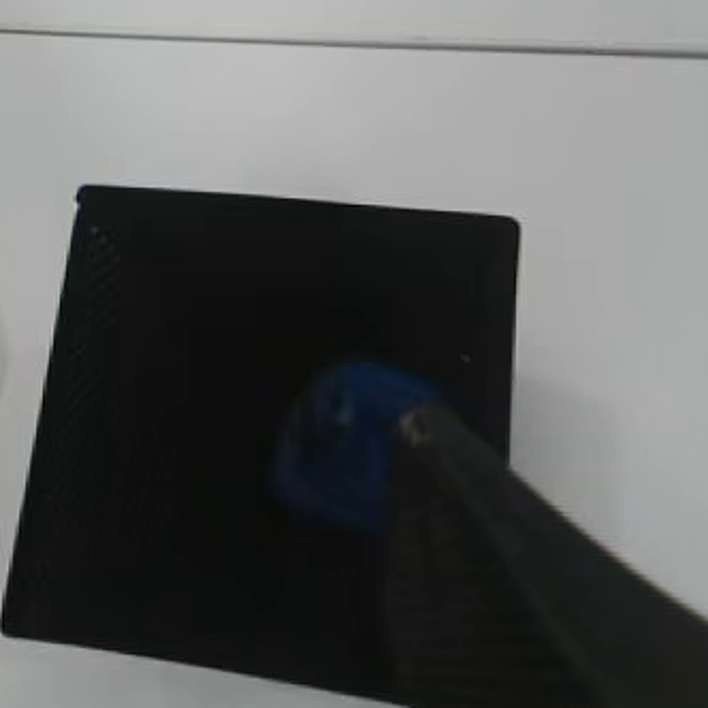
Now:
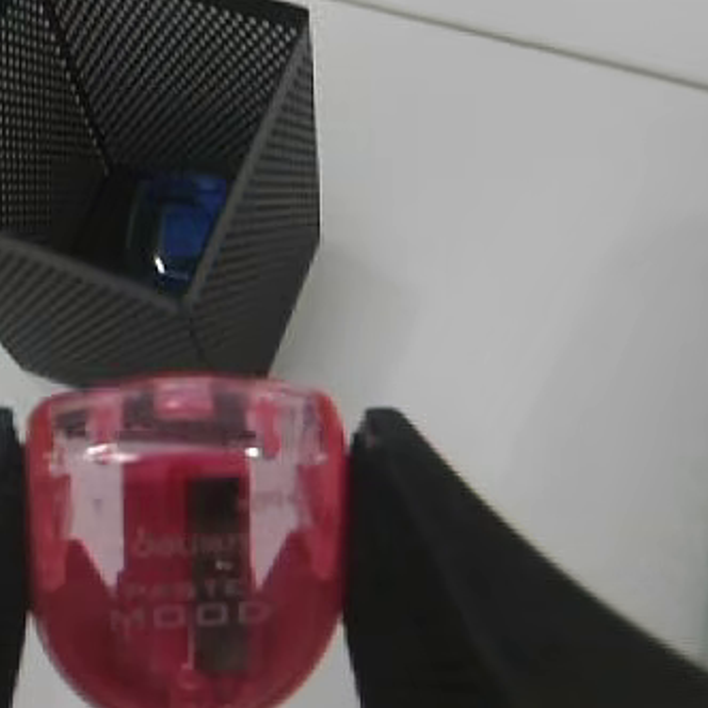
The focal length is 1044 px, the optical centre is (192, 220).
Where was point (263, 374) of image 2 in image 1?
hidden
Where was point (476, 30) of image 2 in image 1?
[584, 68]
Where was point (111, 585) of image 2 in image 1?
out of view
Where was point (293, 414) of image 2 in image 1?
moved
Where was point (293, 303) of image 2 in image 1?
hidden
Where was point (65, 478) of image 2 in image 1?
moved
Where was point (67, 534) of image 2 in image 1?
moved
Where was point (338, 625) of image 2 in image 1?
on the gripper
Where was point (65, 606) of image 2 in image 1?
moved
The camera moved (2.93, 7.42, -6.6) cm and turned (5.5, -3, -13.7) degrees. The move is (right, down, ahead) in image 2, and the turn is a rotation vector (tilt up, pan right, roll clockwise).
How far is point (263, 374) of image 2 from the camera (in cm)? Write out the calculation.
Same point in image 1: hidden, so can't triangulate
Estimated depth: about 29.2 cm
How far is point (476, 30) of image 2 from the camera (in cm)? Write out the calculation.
Same point in image 1: (584, 68)
Lens distortion: small
With the camera's turn undone = (584, 68) rotated by (-5.5, 3, 13.7) degrees = (659, 271)
Disparity in y = 271 - 30 = 241 px
Pixels from centre = 271 - 220 = 51 px
Depth = (focal length * move down - pixels from centre * move ahead) / disparity = (1044 * 7.42 - 51 * (-6.6)) / 241 = (7746.48 - (-336.6)) / 241 = 8083.08 / 241 = 33.5 cm
